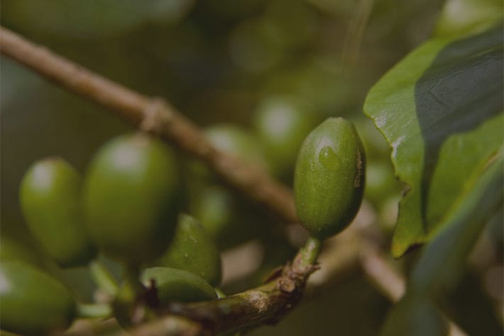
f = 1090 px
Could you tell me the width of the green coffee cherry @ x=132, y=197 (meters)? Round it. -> Around 0.01 m.
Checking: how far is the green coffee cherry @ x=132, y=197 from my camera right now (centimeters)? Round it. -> Around 13 cm.
